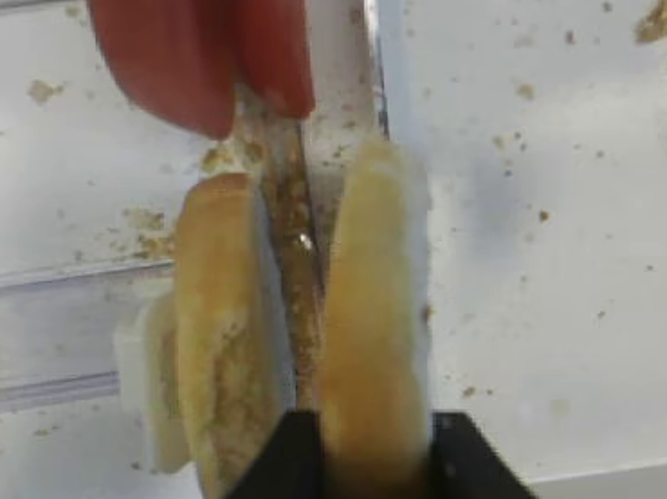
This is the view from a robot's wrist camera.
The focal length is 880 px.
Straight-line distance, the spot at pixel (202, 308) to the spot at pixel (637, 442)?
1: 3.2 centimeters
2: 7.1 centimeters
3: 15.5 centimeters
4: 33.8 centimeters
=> 3
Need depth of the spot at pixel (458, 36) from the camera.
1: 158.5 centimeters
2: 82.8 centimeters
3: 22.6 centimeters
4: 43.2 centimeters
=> 3
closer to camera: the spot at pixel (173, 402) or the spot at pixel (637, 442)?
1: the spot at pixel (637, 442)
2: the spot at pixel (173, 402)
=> 2
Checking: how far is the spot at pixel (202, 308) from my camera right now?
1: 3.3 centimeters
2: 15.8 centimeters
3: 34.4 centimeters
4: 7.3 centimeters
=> 2
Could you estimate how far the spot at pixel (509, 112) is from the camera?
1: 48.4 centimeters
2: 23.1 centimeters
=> 2
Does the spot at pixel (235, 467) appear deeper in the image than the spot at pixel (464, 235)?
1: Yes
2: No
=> 2
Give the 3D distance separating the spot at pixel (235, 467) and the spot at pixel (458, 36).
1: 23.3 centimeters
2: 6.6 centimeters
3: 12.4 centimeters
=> 3
